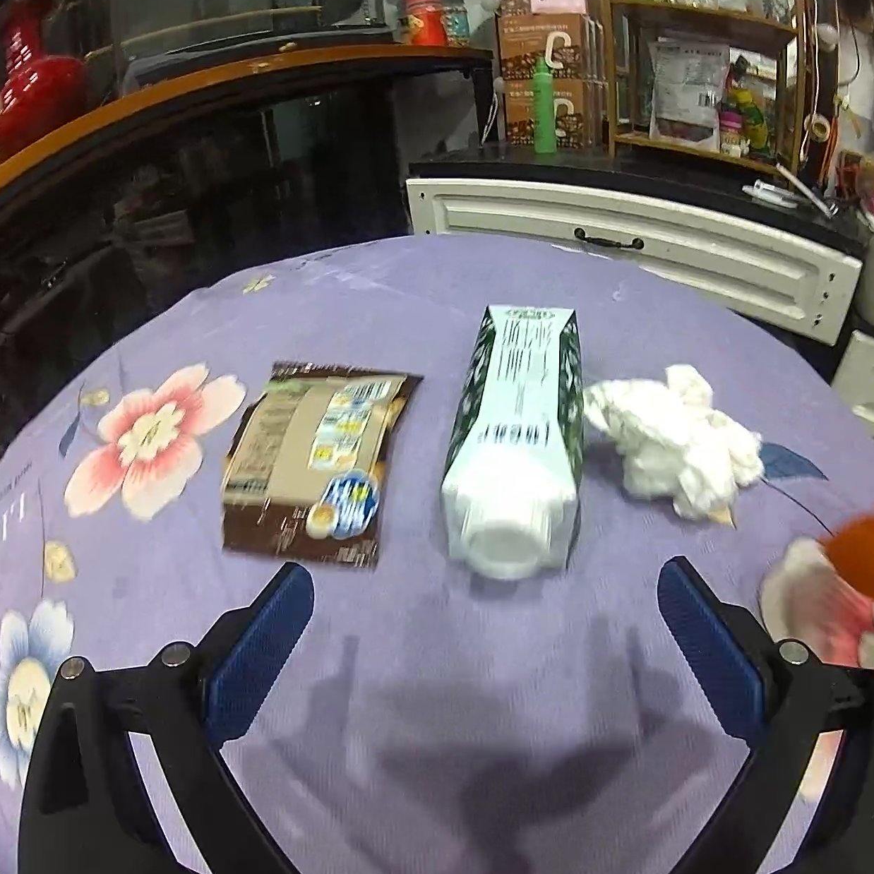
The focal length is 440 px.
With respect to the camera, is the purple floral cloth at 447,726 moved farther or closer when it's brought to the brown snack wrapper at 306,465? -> farther
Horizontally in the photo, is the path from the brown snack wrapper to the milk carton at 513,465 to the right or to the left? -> right
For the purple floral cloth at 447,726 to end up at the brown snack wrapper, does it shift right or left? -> left
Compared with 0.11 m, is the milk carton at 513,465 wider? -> no
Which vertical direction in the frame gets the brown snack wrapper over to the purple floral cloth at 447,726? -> down
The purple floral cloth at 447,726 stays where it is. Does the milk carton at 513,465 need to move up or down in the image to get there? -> down
